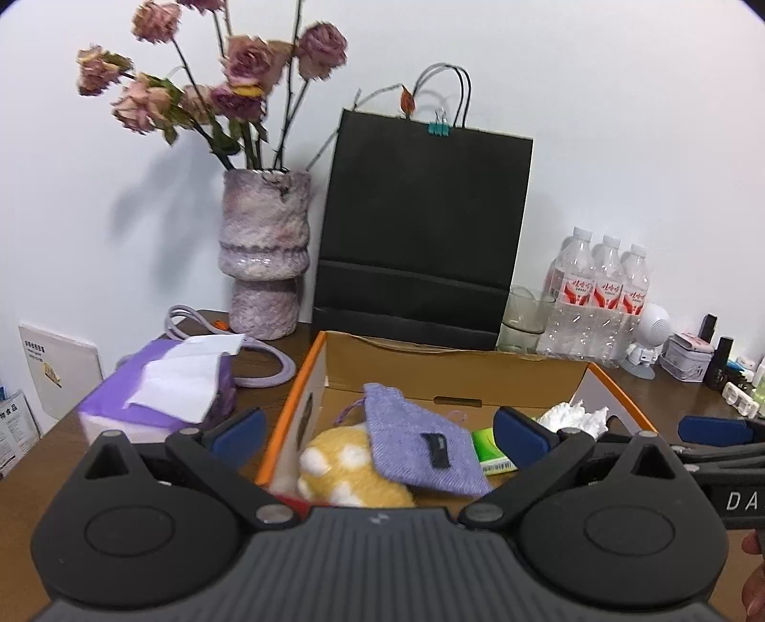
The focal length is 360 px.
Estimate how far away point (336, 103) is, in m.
0.48
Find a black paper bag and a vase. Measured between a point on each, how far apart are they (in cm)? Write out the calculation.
Black paper bag: pixel (423, 215), depth ~ 43.9 cm
Vase: pixel (264, 229), depth ~ 43.6 cm
Offset in the image plane ~ 20.7 cm
Depth offset = 43.9 - 43.6 = 0.3 cm
Total distance = sqrt(offset in the image plane**2 + depth offset**2) = sqrt(20.7**2 + 0.3**2) = 20.7 cm
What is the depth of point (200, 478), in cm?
6.8
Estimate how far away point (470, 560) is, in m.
0.05
